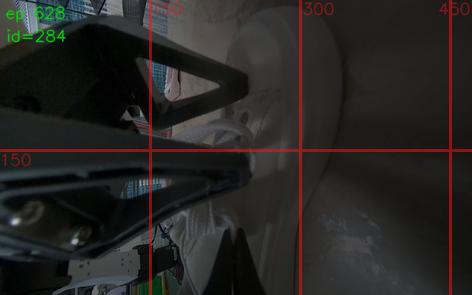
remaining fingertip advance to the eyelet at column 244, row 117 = 3.4cm.
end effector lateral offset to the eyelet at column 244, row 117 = Right by 0.8cm.
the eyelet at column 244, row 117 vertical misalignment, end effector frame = Up by 5.7cm.
